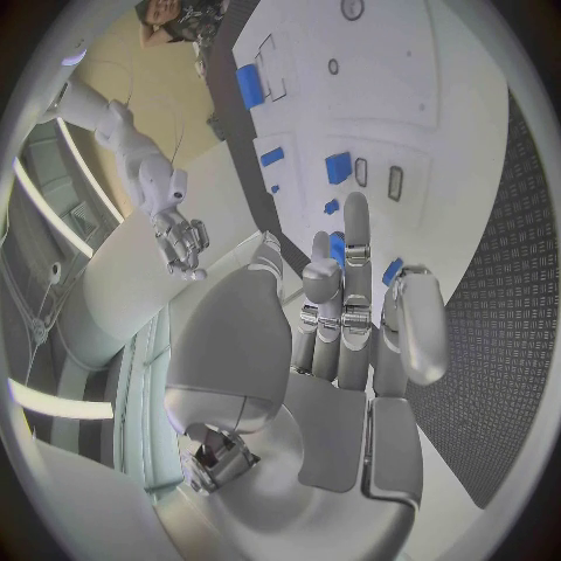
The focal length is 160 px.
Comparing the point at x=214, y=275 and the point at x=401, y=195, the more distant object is the point at x=214, y=275.
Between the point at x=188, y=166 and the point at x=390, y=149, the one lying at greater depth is the point at x=188, y=166.
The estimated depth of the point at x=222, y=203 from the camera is 1.42 m.
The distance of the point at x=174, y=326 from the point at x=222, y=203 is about 1.04 m.
